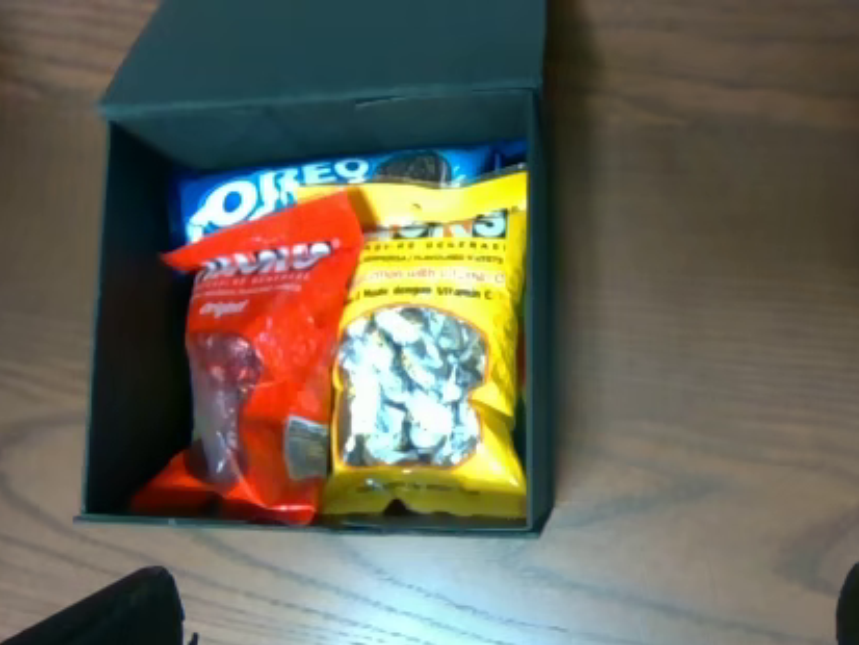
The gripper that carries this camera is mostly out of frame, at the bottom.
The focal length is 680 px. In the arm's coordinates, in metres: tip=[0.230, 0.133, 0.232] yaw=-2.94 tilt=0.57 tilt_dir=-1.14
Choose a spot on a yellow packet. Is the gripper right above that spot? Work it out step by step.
Yellow packet: at (429, 325)
Where the gripper would land: (572, 503)
Gap right in the picture ≈ -0.058 m
Gap up in the picture ≈ 0.079 m
Picture right, in the arm's axes = (cos(yaw), sin(yaw)) = (cos(-2.94), sin(-2.94)) = (-0.980, -0.200)
Picture up, in the arm's axes = (-sin(yaw), cos(yaw)) = (0.200, -0.980)
Move = gap right × picture right + gap up × picture up = -0.058 × (-0.980, -0.200) + 0.079 × (0.200, -0.980) = (0.073, -0.066) m
Goal = tip + move = (0.230, 0.133) + (0.073, -0.066) = (0.303, 0.067) m
Distance to move = √(0.073² + (-0.066)²) = 0.098 m
Lined up (within 0.02 m)? 0.098 ≥ 0.02, so no
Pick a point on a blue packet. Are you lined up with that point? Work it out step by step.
Blue packet: at (225, 198)
Where the gripper would land: (572, 503)
Gap right in the picture ≈ -0.166 m
Gap up in the picture ≈ 0.148 m
Picture right, in the arm's axes = (cos(yaw), sin(yaw)) = (cos(-2.94), sin(-2.94)) = (-0.980, -0.200)
Picture up, in the arm's axes = (-sin(yaw), cos(yaw)) = (0.200, -0.980)
Move = gap right × picture right + gap up × picture up = -0.166 × (-0.980, -0.200) + 0.148 × (0.200, -0.980) = (0.192, -0.112) m
Goal = tip + move = (0.230, 0.133) + (0.192, -0.112) = (0.422, 0.021) m
Distance to move = √(0.192² + (-0.112)²) = 0.222 m
Lined up (within 0.02 m)? 0.222 ≥ 0.02, so no
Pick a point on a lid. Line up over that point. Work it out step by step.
Lid: at (225, 50)
Where the gripper would land: (572, 503)
Gap right in the picture ≈ -0.150 m
Gap up in the picture ≈ 0.204 m
Picture right, in the arm's axes = (cos(yaw), sin(yaw)) = (cos(-2.94), sin(-2.94)) = (-0.980, -0.200)
Picture up, in the arm's axes = (-sin(yaw), cos(yaw)) = (0.200, -0.980)
Move = gap right × picture right + gap up × picture up = -0.150 × (-0.980, -0.200) + 0.204 × (0.200, -0.980) = (0.188, -0.170) m
Goal = tip + move = (0.230, 0.133) + (0.188, -0.170) = (0.418, -0.037) m
Distance to move = √(0.188² + (-0.170)²) = 0.253 m
Lined up already (within 0.02 m)? 0.253 ≥ 0.02, so no
